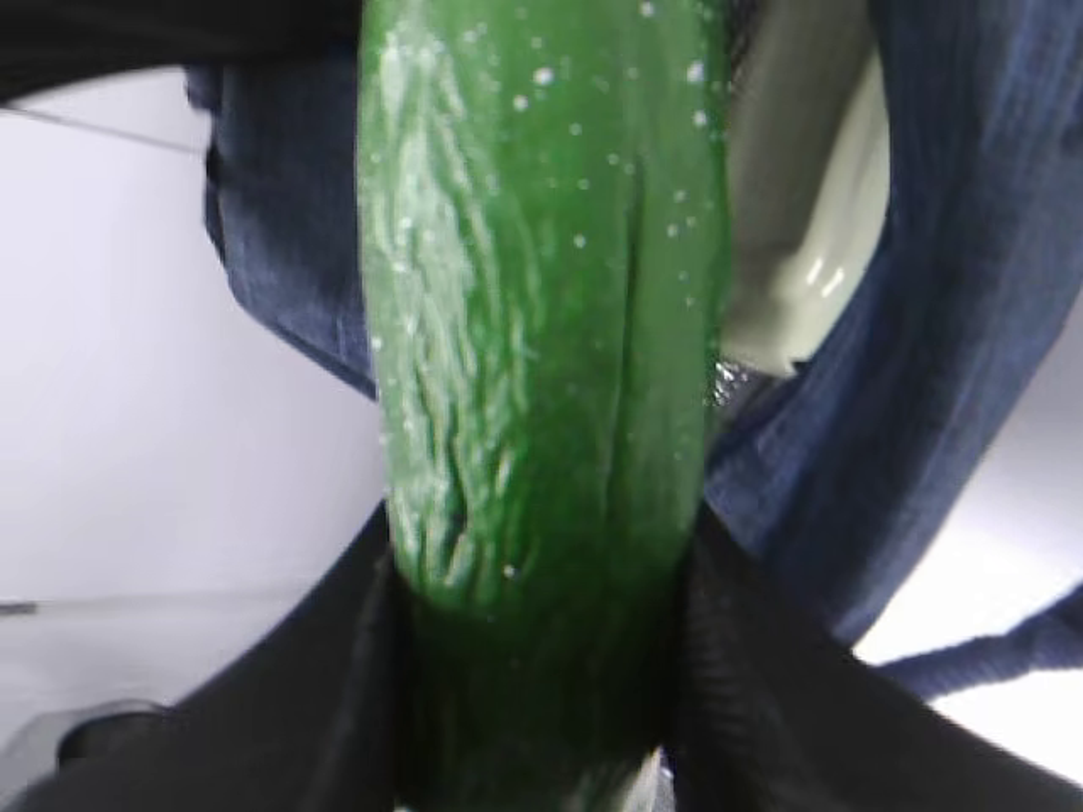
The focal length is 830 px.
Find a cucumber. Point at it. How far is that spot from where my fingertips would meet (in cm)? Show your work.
Where the fingertips would meet: at (537, 549), depth ≈ 12.1 cm
Cucumber: at (544, 151), depth ≈ 7.4 cm
Ahead = object depth - fingertip depth = 7.4 - 12.1 = -4.7 cm
Right of the fingertips ≈ 0.1 cm
Down from the fingertips ≈ -4.5 cm
Distance = √(ahead² + right² + down²) = √((-4.7)² + 0.1² + (-4.5)²) = 6.5 cm
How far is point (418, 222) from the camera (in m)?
0.08
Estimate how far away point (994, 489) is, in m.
0.25
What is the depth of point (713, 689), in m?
0.08
